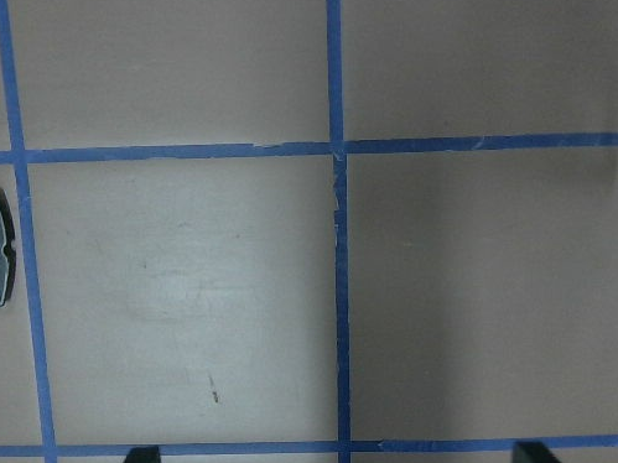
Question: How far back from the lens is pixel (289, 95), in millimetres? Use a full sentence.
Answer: In this image, the depth of pixel (289, 95) is roughly 425 millimetres.

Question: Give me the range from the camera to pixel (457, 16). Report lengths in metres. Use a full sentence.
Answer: The estimated depth of pixel (457, 16) from the camera is 0.419 metres.

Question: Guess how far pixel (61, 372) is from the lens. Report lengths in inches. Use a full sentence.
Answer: Pixel (61, 372) is at a depth of 17.7 inches.

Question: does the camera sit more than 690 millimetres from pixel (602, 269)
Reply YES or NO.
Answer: NO

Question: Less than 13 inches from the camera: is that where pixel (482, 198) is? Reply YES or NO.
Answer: NO

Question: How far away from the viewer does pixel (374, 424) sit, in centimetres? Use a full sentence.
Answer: Along the camera's viewing axis, pixel (374, 424) is 46.0 centimetres out.

